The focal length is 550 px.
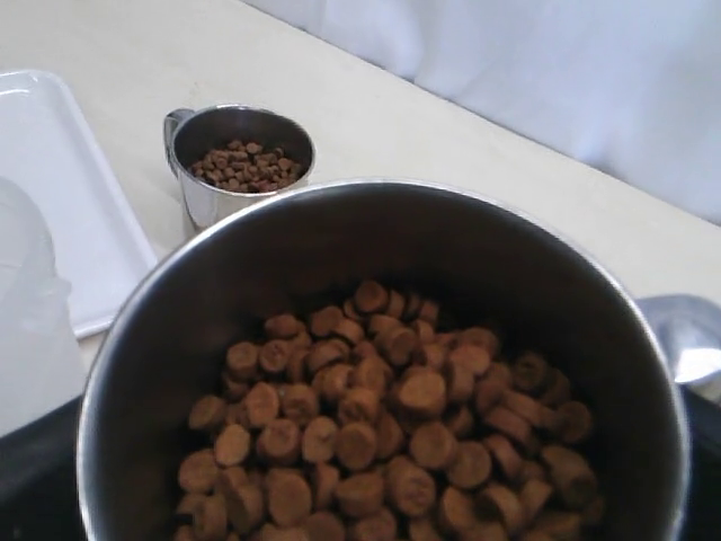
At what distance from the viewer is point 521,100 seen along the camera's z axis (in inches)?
20.70

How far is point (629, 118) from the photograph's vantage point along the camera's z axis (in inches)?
19.21

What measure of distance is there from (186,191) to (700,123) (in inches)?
16.20

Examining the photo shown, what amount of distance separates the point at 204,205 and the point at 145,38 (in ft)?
1.003

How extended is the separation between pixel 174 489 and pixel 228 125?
30.1 centimetres

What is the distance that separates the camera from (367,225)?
0.121m

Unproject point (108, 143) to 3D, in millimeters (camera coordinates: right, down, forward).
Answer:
(-194, -81, 434)

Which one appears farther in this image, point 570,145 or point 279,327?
point 570,145

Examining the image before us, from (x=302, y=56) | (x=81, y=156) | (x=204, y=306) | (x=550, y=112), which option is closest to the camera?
(x=204, y=306)

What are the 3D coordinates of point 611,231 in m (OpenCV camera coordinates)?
(0.212, -0.014, 0.471)

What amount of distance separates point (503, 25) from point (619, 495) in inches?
18.63

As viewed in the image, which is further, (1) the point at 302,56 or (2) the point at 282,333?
(1) the point at 302,56

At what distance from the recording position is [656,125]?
0.481m

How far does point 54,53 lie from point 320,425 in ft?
1.739

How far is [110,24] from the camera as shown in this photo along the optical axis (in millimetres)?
547

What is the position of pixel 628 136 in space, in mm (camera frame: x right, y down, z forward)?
(239, -99, 498)

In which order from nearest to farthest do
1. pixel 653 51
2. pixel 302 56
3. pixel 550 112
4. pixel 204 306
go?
pixel 204 306, pixel 653 51, pixel 550 112, pixel 302 56

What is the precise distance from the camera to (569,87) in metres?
0.496

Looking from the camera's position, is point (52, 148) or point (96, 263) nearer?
point (96, 263)

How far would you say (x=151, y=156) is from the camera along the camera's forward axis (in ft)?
1.421

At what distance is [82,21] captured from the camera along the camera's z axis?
540 mm

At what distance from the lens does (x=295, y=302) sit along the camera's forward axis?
0.130 m
